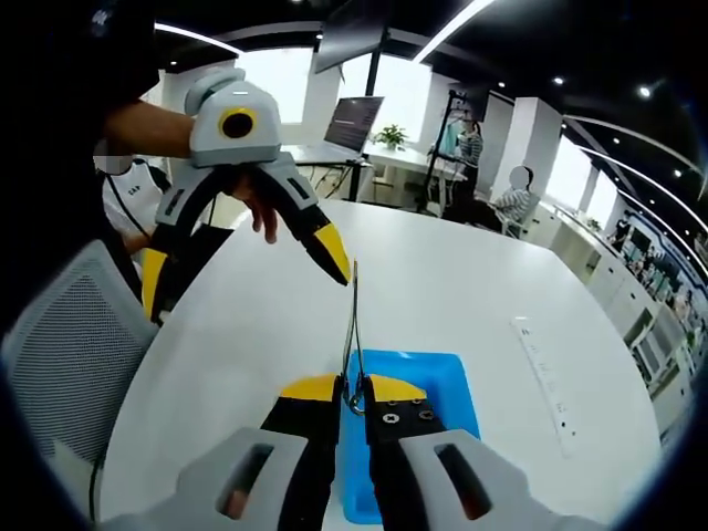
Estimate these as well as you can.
<question>Who's farther from the camera here, the point at x=210, y=277 or the point at x=518, y=267?</question>
<answer>the point at x=518, y=267</answer>
<question>distance from camera to the point at x=243, y=235? Report lengths in cm. A rough figure will do. Don't use digits.</question>
<answer>forty-six centimetres</answer>
<question>How much is the distance from the point at x=362, y=298 to the point at x=210, y=277? Report lengths in cm. A rough figure will do. Don't use digits.</question>
<answer>twenty-six centimetres</answer>
